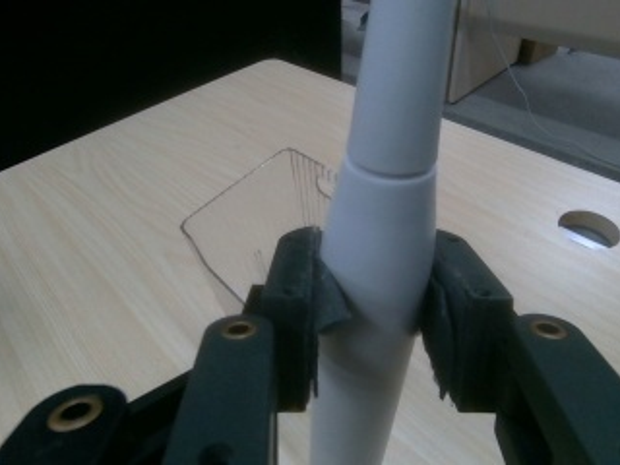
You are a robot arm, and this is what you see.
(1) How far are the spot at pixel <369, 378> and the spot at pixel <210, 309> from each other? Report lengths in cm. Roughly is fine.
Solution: about 26 cm
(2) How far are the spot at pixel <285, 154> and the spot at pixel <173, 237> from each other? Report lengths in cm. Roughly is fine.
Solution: about 18 cm
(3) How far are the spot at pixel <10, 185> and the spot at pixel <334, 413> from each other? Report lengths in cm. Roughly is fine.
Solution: about 54 cm
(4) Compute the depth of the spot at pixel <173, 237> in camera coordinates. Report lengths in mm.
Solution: about 407 mm
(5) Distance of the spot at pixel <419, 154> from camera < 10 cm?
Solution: yes
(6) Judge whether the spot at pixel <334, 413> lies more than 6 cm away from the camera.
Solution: yes
